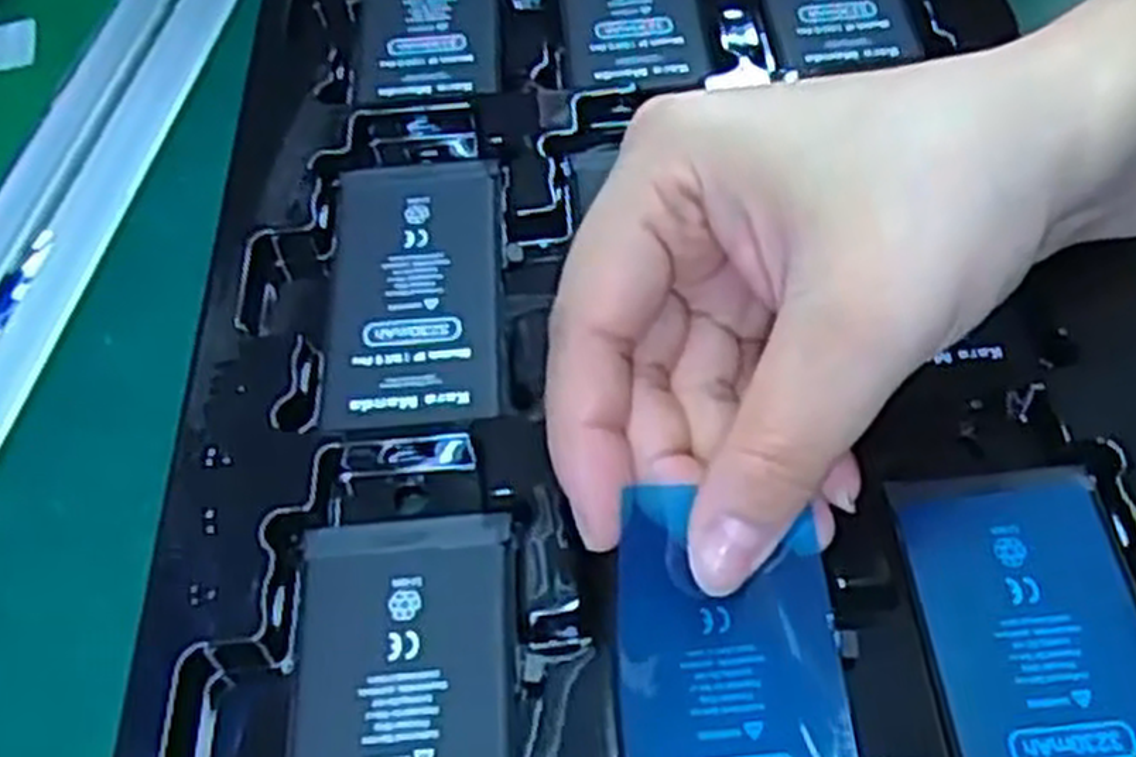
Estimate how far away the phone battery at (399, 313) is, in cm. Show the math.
Edge pixels: (414, 165), (412, 425)
Physical span ≈ 6.6 cm
Apparent span = √((414 - 412)² + (425 - 165)²) = 260 px
Focal length ≈ 1120 px
Distance = focal length × physical span / apparent span = 1120 × 6.6 / 260 = 28.4 cm
